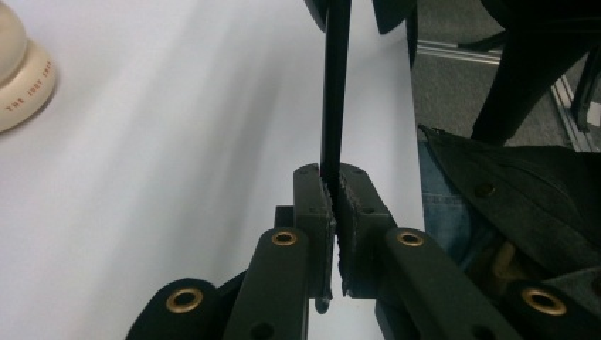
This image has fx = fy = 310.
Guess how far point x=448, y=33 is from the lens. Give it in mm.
1398
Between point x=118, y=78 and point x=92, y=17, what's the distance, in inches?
3.7
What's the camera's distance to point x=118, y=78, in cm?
26.6
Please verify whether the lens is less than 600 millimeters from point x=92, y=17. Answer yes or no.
Yes.
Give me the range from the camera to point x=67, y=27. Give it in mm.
295
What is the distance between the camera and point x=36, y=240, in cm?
19.5
